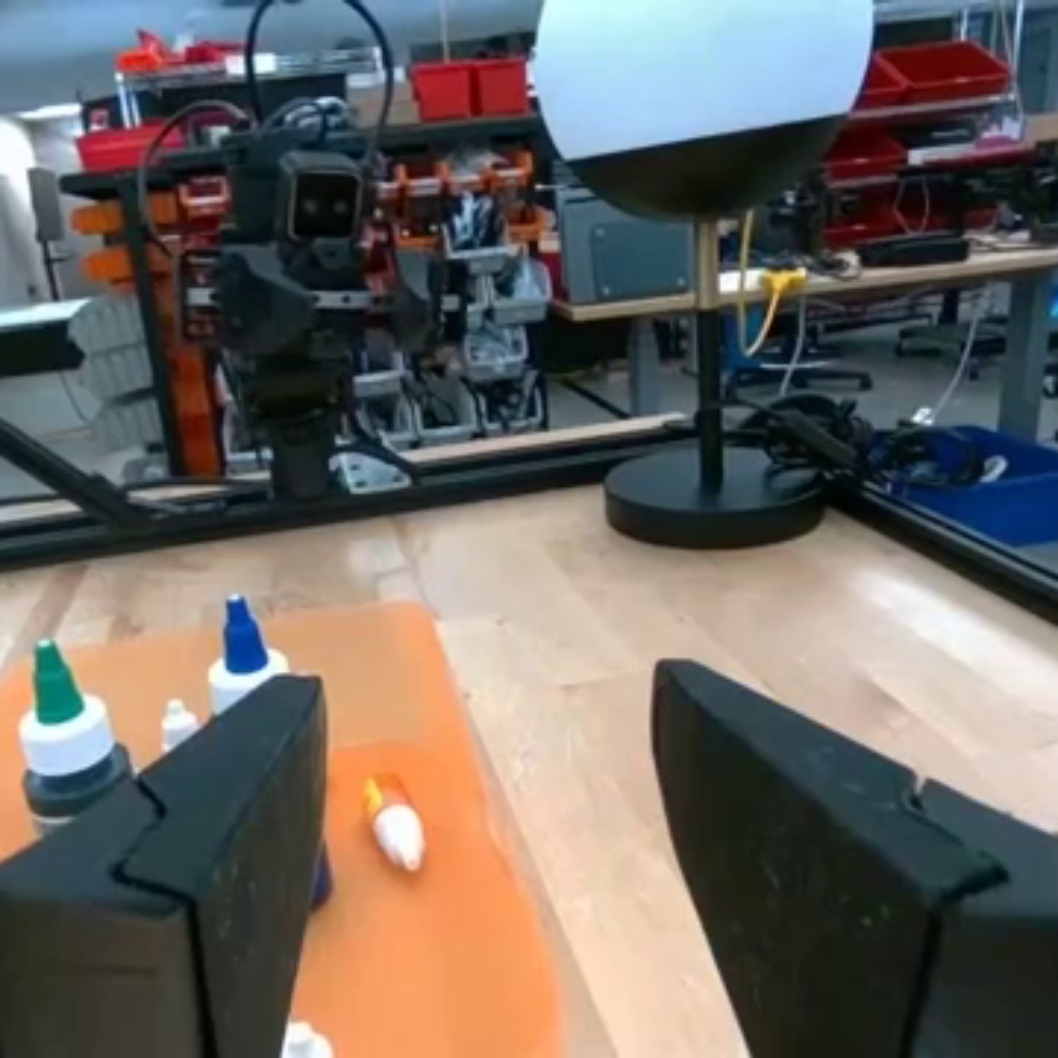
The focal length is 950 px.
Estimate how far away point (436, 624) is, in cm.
56.8
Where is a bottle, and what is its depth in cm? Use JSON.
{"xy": [74, 753], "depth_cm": 31.8}
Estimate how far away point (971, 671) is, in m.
0.45
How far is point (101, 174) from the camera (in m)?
2.52
